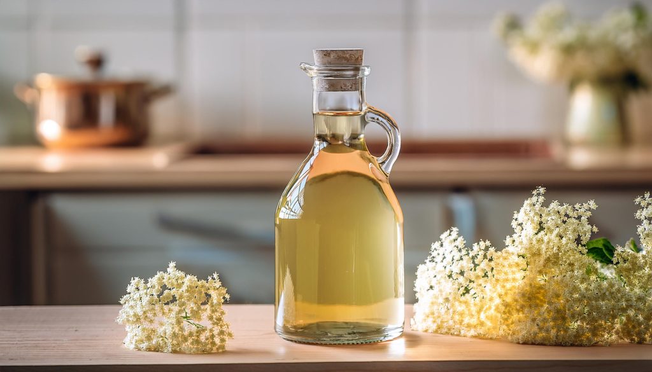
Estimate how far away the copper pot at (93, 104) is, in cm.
272.9
